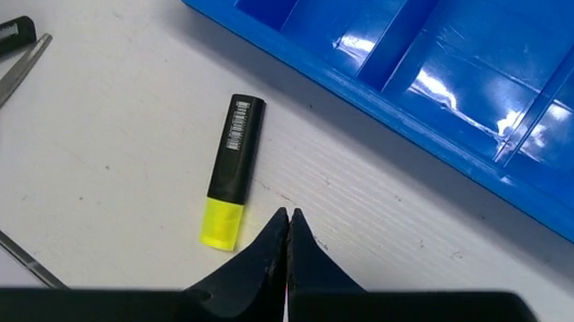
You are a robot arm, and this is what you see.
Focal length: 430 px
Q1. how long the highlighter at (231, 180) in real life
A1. The real-world length of the highlighter at (231, 180) comes to approximately 103 mm.

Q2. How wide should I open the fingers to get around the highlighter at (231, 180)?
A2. To grasp the highlighter at (231, 180), the gripper must open about 25 mm.

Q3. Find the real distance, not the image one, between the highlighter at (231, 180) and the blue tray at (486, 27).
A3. The segment joining the highlighter at (231, 180) and the blue tray at (486, 27) has a length of 183 mm.

